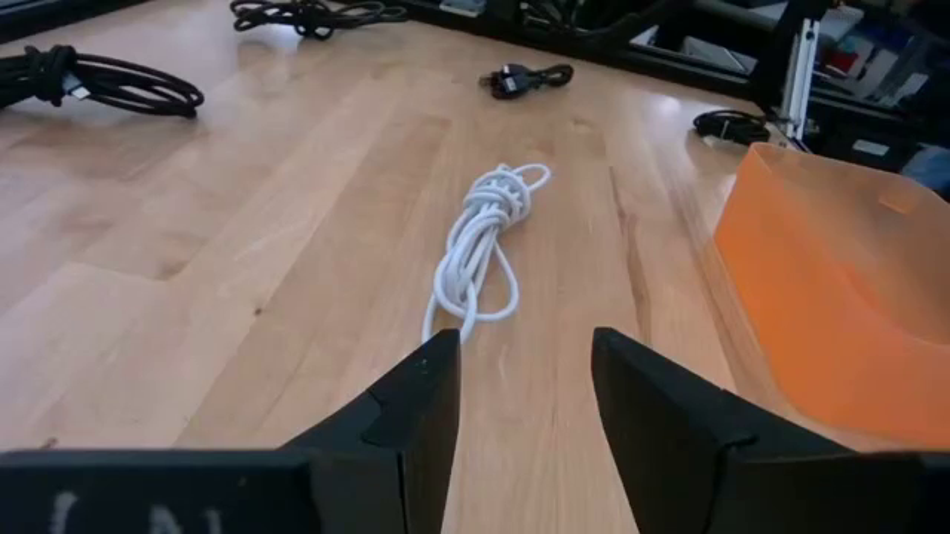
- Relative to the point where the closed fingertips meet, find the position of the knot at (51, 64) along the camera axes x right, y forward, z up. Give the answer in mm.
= (-267, 176, 144)
